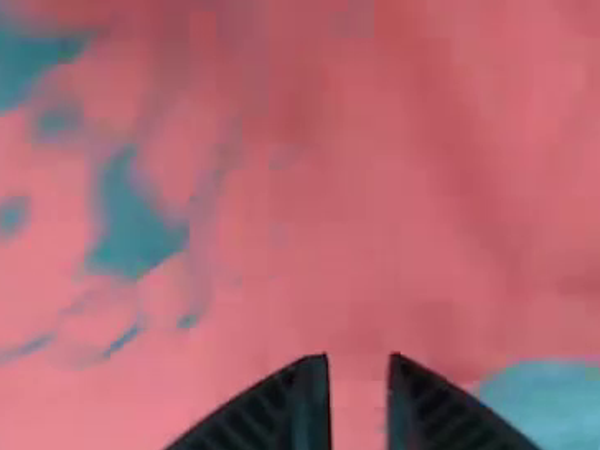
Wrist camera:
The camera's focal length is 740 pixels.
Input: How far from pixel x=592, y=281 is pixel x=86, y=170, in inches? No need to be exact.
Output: I get 5in.
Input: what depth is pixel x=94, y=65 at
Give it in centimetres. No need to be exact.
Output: Approximately 18cm.
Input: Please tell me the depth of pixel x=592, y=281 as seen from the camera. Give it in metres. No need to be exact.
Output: Depth: 0.18m.
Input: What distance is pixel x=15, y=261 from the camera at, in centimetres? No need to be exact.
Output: That's 20cm.
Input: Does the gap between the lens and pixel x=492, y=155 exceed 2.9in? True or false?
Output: true
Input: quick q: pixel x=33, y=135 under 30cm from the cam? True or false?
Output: true
